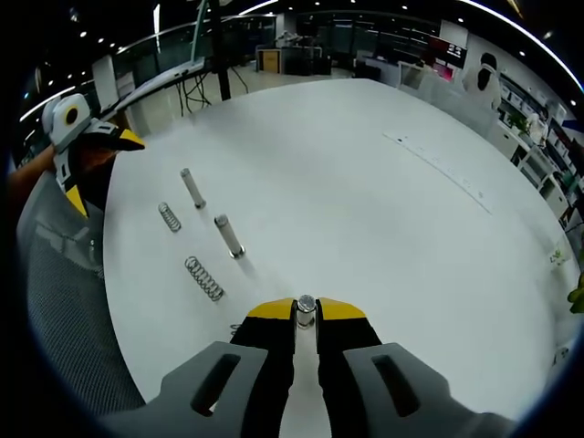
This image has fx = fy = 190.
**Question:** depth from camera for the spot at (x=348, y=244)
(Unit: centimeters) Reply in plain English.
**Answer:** The camera sees the spot at (x=348, y=244) at a depth of 20.2 cm.

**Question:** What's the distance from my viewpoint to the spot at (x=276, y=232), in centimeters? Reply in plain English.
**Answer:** The spot at (x=276, y=232) has a depth from the camera of 21.1 cm.

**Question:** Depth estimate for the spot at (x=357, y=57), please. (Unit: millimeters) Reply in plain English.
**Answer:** The camera sees the spot at (x=357, y=57) at a depth of 3216 mm.

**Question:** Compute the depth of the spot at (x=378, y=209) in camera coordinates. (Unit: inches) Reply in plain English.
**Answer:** The distance from the camera to the spot at (x=378, y=209) is 9.2 in.

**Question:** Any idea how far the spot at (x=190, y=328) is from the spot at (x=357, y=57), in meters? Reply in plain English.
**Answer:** The segment joining the spot at (x=190, y=328) and the spot at (x=357, y=57) has a length of 5.144 m.

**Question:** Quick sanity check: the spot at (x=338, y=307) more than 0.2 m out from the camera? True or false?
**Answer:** false

